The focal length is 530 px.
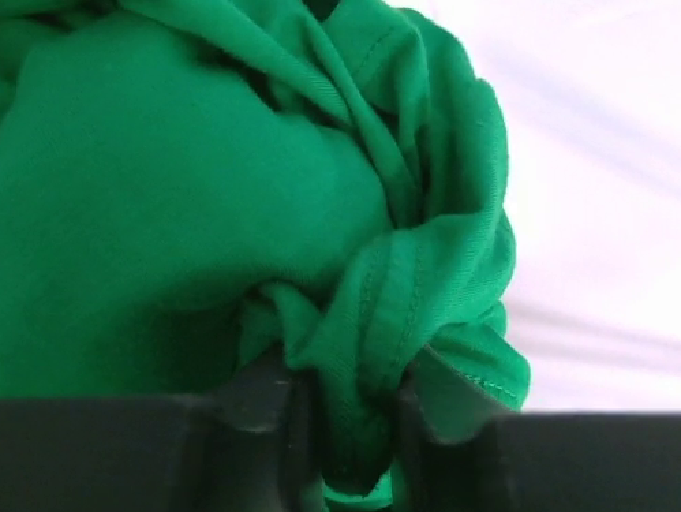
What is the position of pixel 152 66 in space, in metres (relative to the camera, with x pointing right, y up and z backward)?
(-0.037, 0.037, -0.105)

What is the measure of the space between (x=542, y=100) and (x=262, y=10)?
0.282m

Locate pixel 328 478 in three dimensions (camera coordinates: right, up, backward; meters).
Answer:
(-0.002, -0.038, -0.092)

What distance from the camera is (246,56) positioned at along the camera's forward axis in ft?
0.349

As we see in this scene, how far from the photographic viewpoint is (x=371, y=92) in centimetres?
12.0

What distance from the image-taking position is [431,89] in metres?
0.124

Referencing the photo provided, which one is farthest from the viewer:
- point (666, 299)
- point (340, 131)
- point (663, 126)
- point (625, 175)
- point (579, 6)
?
point (666, 299)

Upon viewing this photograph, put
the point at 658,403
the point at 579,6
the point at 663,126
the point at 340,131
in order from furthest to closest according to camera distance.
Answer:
the point at 658,403 → the point at 663,126 → the point at 579,6 → the point at 340,131

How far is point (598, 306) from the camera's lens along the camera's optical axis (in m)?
0.443

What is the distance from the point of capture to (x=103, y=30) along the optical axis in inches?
4.25

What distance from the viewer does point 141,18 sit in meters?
0.108

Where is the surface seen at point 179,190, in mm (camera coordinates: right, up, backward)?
(-29, 12, -98)

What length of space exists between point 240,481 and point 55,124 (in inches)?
3.24

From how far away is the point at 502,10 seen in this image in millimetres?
316

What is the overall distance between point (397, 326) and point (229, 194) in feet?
0.128

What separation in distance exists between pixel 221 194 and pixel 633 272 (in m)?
0.392

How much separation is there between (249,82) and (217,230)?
3.5 cm

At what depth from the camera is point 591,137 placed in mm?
342

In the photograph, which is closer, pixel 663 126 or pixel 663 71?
pixel 663 71

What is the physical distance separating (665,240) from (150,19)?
37.8 centimetres

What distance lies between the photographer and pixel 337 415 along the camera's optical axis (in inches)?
3.51

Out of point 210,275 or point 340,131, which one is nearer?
point 210,275

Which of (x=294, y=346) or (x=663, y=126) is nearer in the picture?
(x=294, y=346)
